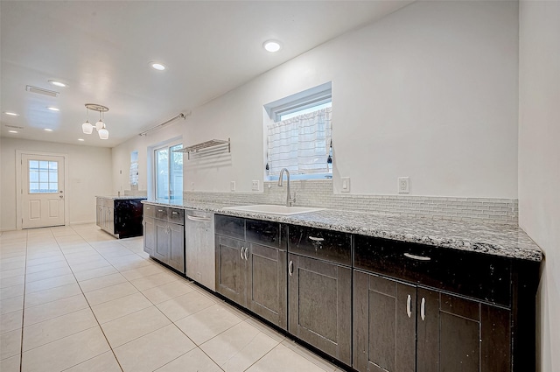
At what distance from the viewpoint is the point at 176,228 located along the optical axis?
2.79m

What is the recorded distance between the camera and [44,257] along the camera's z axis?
3650 mm

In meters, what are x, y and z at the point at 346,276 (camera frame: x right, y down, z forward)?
(0.37, 0.49, 1.29)

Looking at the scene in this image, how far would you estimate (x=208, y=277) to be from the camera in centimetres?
232

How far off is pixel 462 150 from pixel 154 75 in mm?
3141

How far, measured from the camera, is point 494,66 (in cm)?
138

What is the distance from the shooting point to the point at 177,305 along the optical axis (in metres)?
2.15

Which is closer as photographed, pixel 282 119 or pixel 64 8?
pixel 64 8

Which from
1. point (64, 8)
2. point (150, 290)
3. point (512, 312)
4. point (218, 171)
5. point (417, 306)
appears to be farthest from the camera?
point (218, 171)

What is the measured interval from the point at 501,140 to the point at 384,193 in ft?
2.38

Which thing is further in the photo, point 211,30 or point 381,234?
point 211,30

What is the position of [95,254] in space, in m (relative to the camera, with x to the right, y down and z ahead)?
(-2.96, 1.10, 3.80)

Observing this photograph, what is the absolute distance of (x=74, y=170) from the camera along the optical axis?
7.04 meters

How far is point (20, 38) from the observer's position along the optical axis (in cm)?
205

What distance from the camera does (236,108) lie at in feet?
10.2

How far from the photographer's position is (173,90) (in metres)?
3.23

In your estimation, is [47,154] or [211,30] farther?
[47,154]

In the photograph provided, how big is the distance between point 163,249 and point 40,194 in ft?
19.8

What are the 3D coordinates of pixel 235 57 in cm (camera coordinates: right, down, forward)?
(-45, -132, 242)

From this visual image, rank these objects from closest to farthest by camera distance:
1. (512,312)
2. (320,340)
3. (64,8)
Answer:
1. (512,312)
2. (320,340)
3. (64,8)

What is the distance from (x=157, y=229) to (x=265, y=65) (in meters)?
2.50

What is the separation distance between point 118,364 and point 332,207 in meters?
1.83

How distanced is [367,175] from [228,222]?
1223 mm
